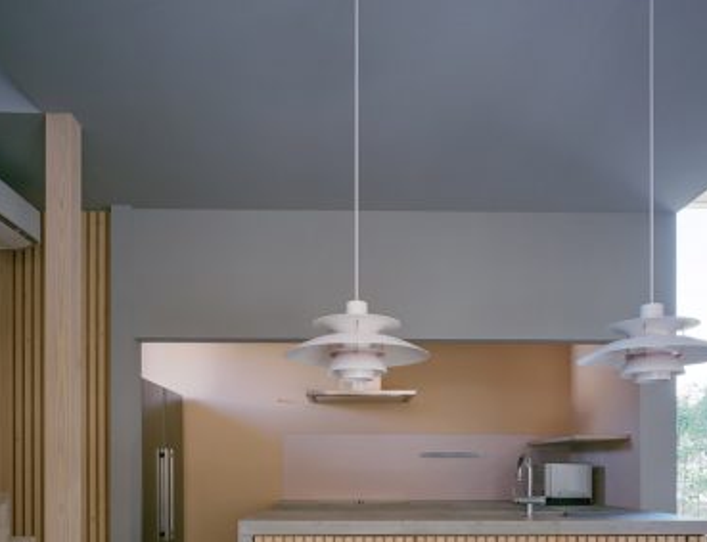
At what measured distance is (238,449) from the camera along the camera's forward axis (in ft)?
21.3

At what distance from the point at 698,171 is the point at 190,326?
11.6 ft

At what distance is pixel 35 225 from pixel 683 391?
5.17 metres

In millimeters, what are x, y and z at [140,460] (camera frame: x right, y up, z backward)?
(-1519, -1388, -5008)

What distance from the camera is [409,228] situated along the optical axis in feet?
17.2

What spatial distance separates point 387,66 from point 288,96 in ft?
1.86

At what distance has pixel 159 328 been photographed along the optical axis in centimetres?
513

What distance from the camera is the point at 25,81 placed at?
3.81m

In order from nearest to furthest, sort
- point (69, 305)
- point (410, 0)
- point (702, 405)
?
point (410, 0) < point (69, 305) < point (702, 405)

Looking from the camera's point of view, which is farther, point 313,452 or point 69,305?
point 313,452

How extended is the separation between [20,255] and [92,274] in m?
0.47

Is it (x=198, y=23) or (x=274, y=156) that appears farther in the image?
(x=274, y=156)

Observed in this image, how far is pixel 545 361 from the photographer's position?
650cm

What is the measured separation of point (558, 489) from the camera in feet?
16.9

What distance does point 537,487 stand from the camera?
5.82 metres

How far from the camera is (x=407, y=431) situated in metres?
6.49

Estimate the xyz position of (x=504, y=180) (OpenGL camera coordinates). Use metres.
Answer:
(1.00, 0.54, -4.73)

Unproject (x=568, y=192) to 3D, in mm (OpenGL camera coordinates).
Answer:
(1461, 488, -4874)

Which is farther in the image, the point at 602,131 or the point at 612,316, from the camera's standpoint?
the point at 612,316

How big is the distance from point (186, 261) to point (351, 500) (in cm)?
261

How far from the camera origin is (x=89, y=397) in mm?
4946

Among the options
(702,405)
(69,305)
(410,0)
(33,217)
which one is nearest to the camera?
(410,0)

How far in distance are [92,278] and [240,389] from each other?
74.7 inches
